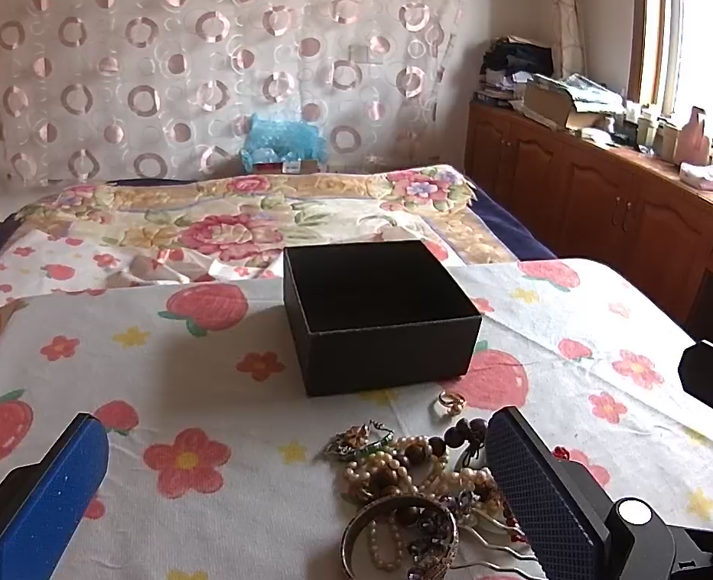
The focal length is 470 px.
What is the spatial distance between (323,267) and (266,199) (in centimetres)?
103.5

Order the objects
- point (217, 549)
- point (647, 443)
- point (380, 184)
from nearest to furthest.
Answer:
point (217, 549), point (647, 443), point (380, 184)

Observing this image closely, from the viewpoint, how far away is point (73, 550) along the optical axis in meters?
0.196

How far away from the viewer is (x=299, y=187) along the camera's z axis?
4.823 ft

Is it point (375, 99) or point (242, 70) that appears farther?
point (375, 99)

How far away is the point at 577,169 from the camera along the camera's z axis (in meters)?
1.647

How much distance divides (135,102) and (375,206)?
1265 mm

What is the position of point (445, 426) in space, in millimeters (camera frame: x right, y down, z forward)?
(63, 94, 314)

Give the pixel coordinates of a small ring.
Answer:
(453,400)

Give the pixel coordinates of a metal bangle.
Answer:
(397,542)

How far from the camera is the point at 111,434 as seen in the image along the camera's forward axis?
0.275m

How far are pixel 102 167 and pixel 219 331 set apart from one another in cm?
196.6

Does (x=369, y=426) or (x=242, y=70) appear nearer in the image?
(x=369, y=426)

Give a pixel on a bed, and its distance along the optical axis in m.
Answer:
(252, 219), 1.288 m

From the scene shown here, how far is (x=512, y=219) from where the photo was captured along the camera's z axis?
1.386 metres

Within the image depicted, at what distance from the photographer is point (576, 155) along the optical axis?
1.643 meters

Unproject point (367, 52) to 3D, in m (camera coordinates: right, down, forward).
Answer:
(0.077, -1.112, 2.018)

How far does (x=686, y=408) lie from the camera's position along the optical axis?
0.332 meters

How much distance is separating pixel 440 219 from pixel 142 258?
2.755 ft

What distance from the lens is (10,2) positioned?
137.5 cm
